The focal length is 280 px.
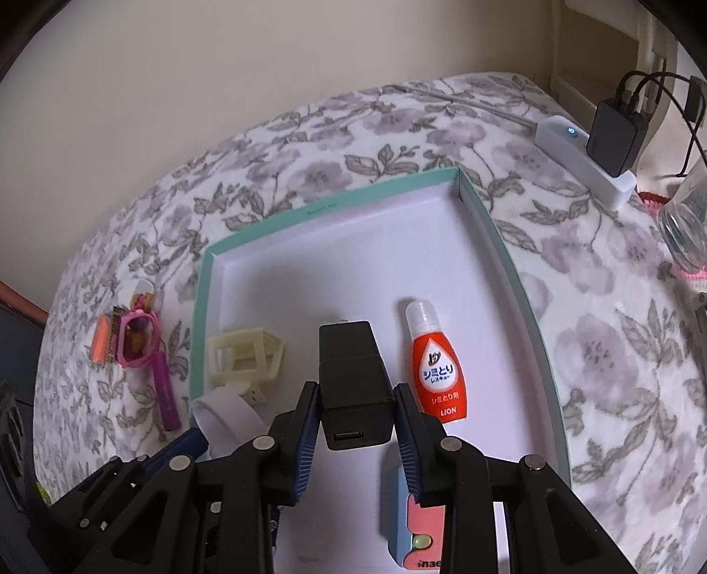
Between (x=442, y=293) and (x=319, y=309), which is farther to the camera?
(x=319, y=309)

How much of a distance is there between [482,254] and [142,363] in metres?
0.327

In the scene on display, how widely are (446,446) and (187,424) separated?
8.74 inches

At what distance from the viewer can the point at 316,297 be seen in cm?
21.0

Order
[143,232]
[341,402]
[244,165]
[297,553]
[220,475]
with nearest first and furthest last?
[220,475], [341,402], [297,553], [244,165], [143,232]

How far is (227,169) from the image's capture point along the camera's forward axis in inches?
13.74

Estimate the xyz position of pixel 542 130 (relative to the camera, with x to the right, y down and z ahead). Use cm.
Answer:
(19.1, -16.8, 21.0)

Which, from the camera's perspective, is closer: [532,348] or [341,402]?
[341,402]

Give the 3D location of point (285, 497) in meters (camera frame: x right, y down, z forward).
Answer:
(-0.019, 0.057, 0.060)

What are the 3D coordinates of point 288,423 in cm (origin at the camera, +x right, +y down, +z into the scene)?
(-2.2, 4.6, 8.7)

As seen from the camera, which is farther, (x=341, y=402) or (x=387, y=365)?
(x=387, y=365)

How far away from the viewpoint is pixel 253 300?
0.740 ft

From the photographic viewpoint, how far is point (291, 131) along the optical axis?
1.141ft

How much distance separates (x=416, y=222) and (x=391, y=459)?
171 millimetres

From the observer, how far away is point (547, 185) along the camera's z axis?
0.203 metres

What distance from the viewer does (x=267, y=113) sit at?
0.390m

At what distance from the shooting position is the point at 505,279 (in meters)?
0.166

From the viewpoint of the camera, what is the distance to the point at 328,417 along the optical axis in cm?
10.3

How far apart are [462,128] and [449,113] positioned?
0.037m

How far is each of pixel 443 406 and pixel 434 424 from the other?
5.4 centimetres

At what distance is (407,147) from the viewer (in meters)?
0.267

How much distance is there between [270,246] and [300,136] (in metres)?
0.186

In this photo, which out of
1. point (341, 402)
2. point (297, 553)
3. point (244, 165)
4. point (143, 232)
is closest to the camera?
point (341, 402)
